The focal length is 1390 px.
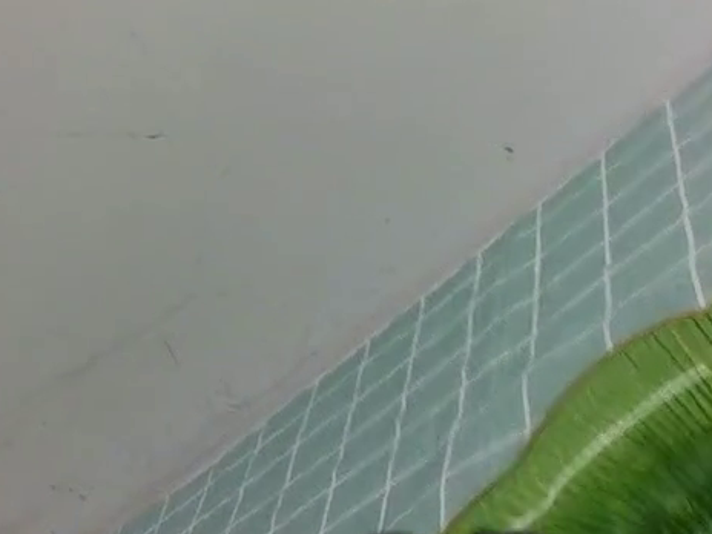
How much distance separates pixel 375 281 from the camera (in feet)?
2.83

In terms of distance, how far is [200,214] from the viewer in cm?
85.0

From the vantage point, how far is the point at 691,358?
477 millimetres

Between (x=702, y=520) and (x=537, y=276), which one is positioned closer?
(x=702, y=520)

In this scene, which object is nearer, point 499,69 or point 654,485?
point 654,485

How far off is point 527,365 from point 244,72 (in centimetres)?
25.6

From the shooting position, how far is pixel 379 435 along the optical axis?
0.74 m

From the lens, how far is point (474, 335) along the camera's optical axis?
2.420 ft

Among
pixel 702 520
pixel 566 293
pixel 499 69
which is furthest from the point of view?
pixel 499 69

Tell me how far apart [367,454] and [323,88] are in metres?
0.21

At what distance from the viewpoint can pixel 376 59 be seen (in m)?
0.79

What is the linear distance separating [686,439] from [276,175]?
0.41m

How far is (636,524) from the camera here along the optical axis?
18.63 inches

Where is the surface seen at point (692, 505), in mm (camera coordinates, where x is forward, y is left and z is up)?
(460, -112, -80)

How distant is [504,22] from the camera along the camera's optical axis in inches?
30.13

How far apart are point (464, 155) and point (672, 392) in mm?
351

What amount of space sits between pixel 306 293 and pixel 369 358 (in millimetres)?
62

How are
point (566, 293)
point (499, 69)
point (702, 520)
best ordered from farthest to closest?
point (499, 69), point (566, 293), point (702, 520)

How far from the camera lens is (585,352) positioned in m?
0.62

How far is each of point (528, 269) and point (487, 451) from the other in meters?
0.15

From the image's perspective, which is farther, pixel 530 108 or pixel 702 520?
pixel 530 108

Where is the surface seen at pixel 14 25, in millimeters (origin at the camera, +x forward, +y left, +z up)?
(793, 192, 136)

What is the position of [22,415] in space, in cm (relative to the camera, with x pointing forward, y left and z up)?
(94.2, 22.3, -9.9)
